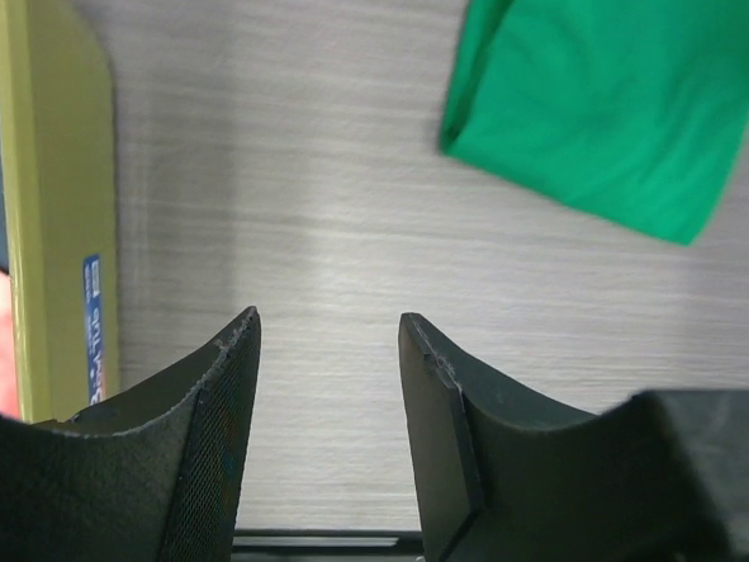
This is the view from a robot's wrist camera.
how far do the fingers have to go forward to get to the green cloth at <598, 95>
~21.7 cm
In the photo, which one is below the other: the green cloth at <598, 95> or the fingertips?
the fingertips
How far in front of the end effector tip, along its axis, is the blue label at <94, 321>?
~5.9 cm
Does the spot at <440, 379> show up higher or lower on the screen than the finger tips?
lower
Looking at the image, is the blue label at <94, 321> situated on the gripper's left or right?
left
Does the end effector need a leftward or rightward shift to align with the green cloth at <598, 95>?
right
